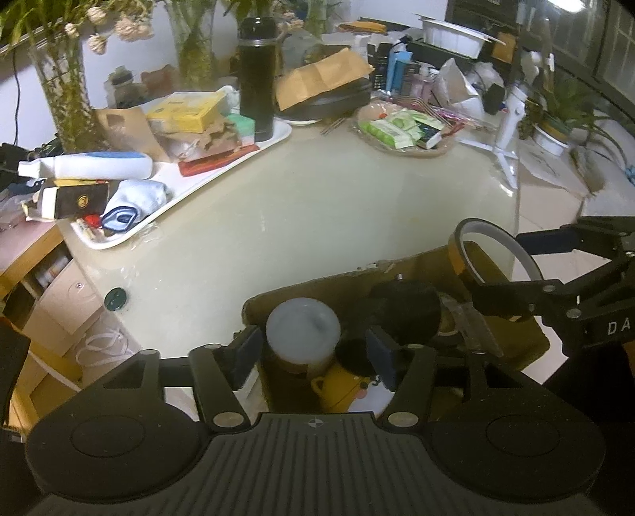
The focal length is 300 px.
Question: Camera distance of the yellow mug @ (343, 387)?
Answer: 19.6 cm

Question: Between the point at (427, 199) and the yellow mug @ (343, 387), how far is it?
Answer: 34.8 cm

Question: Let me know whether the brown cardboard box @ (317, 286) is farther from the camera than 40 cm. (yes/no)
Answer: no

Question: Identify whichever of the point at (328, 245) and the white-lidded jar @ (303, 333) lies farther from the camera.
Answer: the point at (328, 245)

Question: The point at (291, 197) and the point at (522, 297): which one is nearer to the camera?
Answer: the point at (522, 297)

